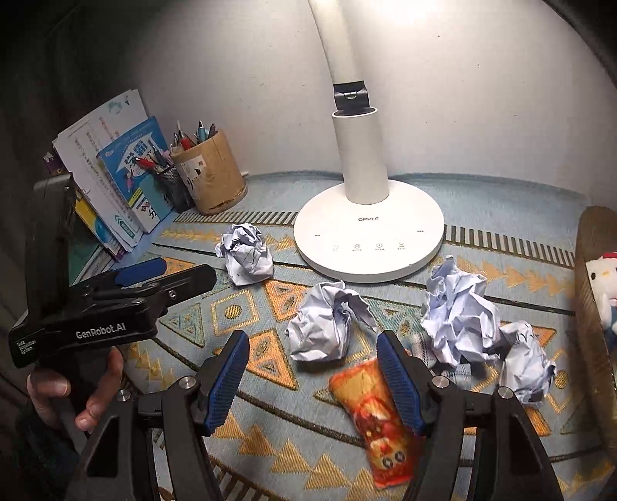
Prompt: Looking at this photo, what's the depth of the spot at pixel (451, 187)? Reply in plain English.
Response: Its depth is about 24.7 centimetres.

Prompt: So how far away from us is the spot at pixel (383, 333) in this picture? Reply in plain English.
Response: Close to 11.4 centimetres.

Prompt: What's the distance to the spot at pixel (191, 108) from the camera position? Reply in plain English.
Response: The depth is 30.2 centimetres.

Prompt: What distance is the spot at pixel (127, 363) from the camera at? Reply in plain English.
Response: That's 20.0 centimetres.

